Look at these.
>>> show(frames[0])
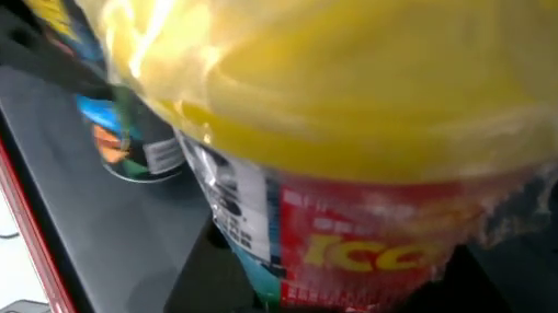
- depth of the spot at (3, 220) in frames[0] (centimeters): 110.6
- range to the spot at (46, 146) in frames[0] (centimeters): 28.2
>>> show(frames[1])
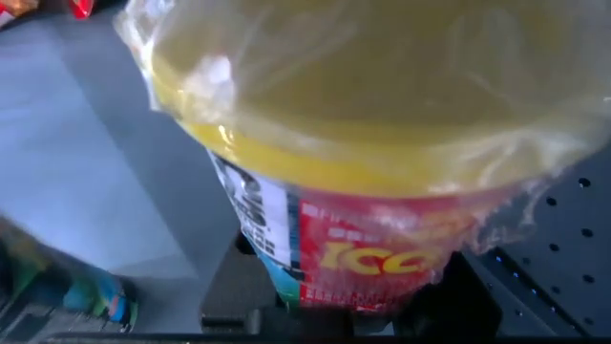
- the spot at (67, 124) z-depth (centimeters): 31.9
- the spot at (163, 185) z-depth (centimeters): 29.6
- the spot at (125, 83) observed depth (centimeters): 36.3
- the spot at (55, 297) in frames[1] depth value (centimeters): 14.7
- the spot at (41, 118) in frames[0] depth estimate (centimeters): 29.4
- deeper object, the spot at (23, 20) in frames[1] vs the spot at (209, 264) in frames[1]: spot at (23, 20) in frames[1]
